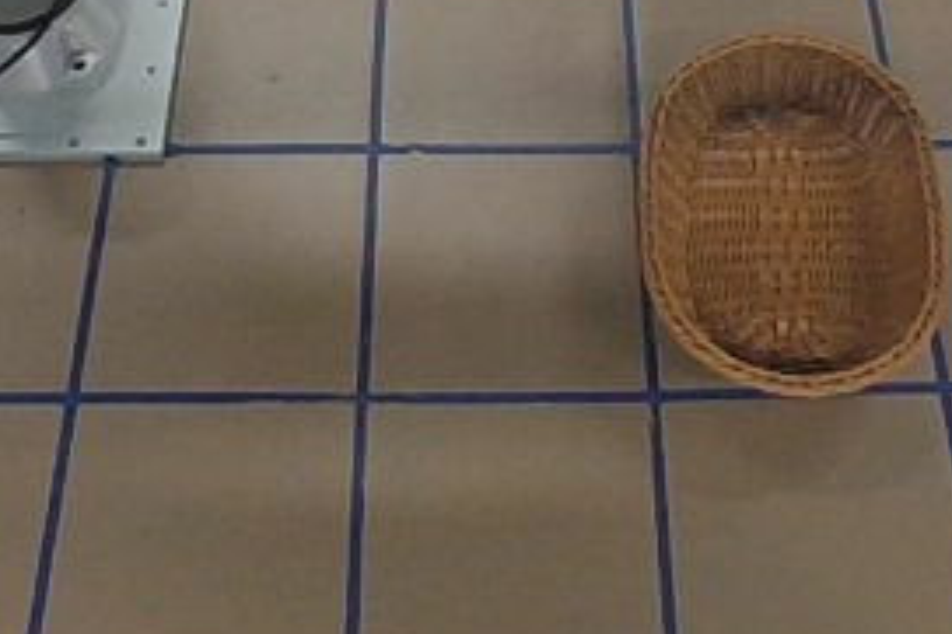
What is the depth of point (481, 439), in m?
1.044
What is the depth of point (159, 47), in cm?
122.4
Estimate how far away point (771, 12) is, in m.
1.261
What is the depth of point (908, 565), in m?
0.992
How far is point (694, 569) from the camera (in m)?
0.993
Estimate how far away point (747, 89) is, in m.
1.180
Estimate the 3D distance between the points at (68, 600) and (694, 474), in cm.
49.3
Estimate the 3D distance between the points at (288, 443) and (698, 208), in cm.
40.2
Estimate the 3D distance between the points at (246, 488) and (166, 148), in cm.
33.3
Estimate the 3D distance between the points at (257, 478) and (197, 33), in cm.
45.3
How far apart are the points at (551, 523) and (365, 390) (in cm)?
18.7
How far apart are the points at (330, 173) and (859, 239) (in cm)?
46.9
